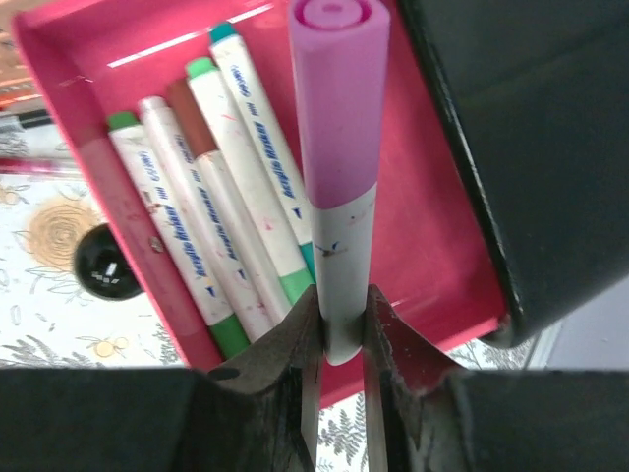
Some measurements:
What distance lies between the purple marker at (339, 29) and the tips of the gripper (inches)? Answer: around 4.1 in
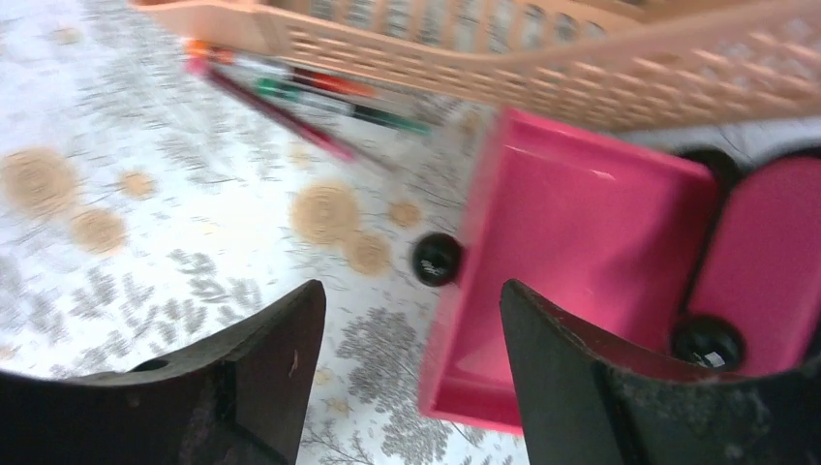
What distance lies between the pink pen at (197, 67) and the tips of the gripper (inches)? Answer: around 8.2 in
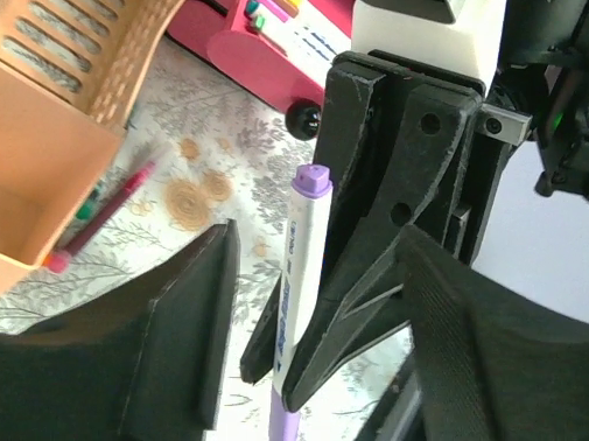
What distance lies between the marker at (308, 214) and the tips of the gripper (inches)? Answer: around 0.3 in
